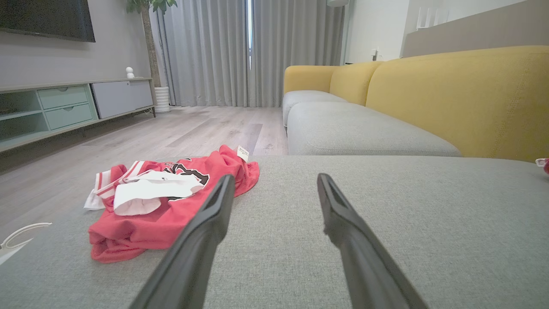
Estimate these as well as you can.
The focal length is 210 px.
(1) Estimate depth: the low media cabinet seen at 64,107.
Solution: Around 156.0 centimetres
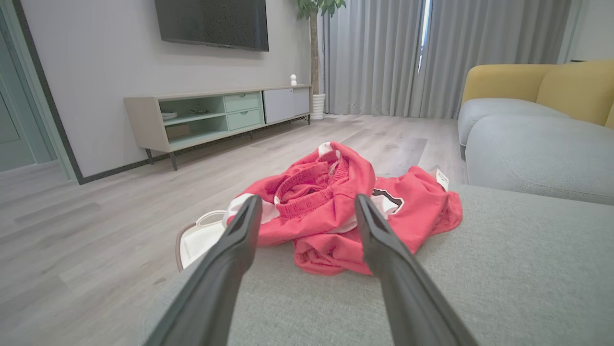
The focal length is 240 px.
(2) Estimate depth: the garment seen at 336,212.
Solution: Around 25.5 centimetres
